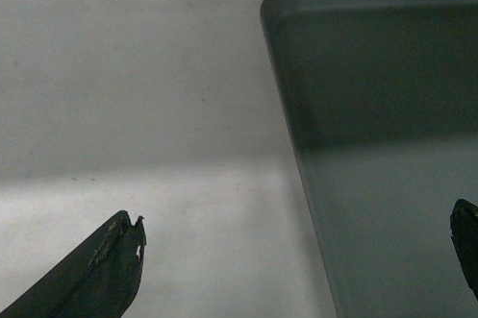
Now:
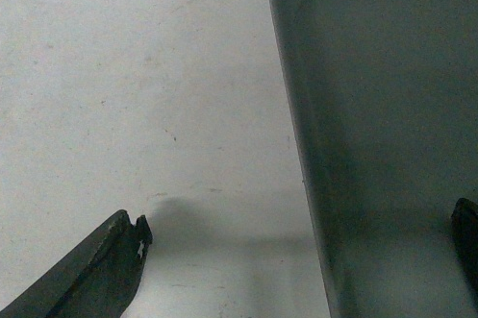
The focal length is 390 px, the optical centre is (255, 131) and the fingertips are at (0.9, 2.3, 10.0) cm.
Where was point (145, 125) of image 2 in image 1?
[184, 93]
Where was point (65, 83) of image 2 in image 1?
[129, 69]
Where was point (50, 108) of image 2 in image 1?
[121, 83]
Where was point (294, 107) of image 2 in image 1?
[277, 81]
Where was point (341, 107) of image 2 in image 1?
[307, 83]
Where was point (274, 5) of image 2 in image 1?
[264, 23]
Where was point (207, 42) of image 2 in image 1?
[219, 47]
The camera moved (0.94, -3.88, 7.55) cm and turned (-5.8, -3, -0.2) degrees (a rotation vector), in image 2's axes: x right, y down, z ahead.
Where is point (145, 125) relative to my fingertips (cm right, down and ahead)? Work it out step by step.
Match in image 1: (184, 93)
Lens distortion: small
With the camera's turn undone = (184, 93) rotated by (5.8, 3, 0.2) degrees = (204, 53)
Shift in y = 53 - 125 = -72 px
Pixels from centre = 53 - 131 = -78 px
Depth = (focal length × move down - pixels from centre × move ahead) / shift = (390 × (-3.88) - (-78) × 7.55) / (-72) = (-1513.2 - (-588.9)) / (-72) = -924.3 / (-72) = 12.8 cm
Right of the camera = (x - centre x) × depth / focal length = (145 - 255) × 12.8 / 390 = -3.6 cm
Down from the camera = (y - centre y) × depth / focal length = (125 - 131) × 12.8 / 390 = -0.2 cm
From the fingertips = (right, down, depth) - fingertips = (-3.6, -0.2, 12.8) - (0.9, 2.3, 10.0) = (-4.5, -2.5, 2.8) cm
Between the fingers? no
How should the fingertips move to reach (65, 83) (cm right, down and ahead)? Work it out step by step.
Match in image 1: (129, 69)
Lens distortion: small
With the camera's turn undone = (129, 69) rotated by (5.8, 3, 0.2) degrees = (149, 29)
Shift in x = 149 - 65 = 84 px
Pixels from centre = 149 - 255 = -106 px
Depth = (focal length × move right - pixels from centre × move ahead) / shift = (390 × 0.94 - (-106) × 7.55) / 84 = (366.6 - (-800.3)) / 84 = 1166.9 / 84 = 13.9 cm
Right of the camera = (x - centre x) × depth / focal length = (65 - 255) × 13.9 / 390 = -6.8 cm
Down from the camera = (y - centre y) × depth / focal length = (83 - 131) × 13.9 / 390 = -1.7 cm
From the fingertips = (right, down, depth) - fingertips = (-6.8, -1.7, 13.9) - (0.9, 2.3, 10.0) = (-7.7, -4.0, 3.9) cm
Between the fingers? no
